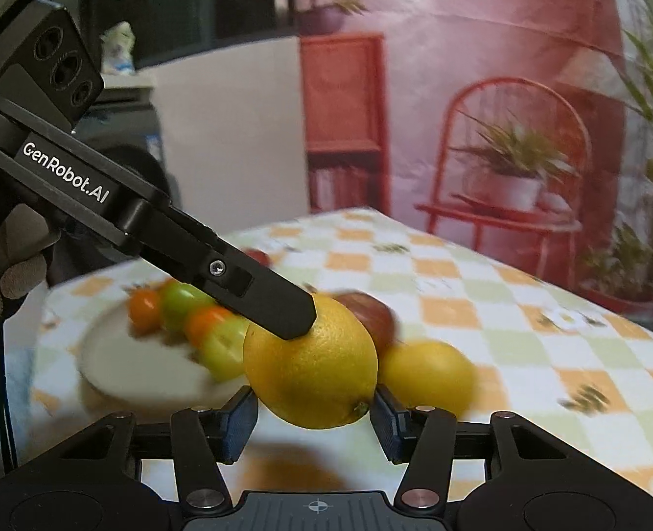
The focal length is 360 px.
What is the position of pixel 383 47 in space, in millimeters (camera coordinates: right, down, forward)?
(136, -515, 741)

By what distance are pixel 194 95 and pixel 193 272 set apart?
1307 mm

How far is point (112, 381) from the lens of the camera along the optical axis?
23.4 cm

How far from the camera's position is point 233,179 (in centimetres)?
126.5

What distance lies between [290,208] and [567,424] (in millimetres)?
1142

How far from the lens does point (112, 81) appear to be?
960 mm

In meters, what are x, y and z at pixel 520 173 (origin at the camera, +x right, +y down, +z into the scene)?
(0.474, -0.235, 0.787)

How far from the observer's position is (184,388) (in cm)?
23.6

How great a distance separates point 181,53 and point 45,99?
4.573 feet

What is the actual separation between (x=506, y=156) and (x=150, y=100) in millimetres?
1236

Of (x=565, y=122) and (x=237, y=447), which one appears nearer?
(x=237, y=447)

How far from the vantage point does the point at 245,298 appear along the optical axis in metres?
0.12

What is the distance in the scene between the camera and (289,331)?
4.75 inches

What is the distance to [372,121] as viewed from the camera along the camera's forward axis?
81.9cm

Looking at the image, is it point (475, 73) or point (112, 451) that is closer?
point (112, 451)

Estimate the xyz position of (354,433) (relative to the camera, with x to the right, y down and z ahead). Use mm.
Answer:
(18, 100, 203)

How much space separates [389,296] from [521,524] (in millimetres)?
331

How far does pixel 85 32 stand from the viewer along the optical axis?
1.21 meters

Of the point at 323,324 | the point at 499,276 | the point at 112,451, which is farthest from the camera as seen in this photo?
the point at 499,276

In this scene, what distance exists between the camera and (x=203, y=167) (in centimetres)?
126.5

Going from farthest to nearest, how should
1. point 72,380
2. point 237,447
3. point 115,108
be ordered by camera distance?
point 115,108 → point 72,380 → point 237,447

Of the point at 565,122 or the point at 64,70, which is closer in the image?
the point at 64,70

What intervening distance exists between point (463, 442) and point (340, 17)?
2.993ft
